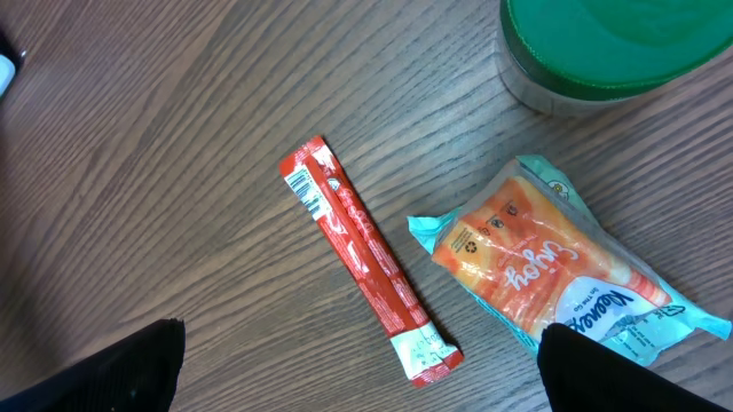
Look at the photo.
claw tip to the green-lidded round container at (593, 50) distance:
10.3 cm.
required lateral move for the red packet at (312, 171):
Left.
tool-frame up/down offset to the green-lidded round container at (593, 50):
Up 6.7 cm.
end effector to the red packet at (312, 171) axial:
13.6 cm.
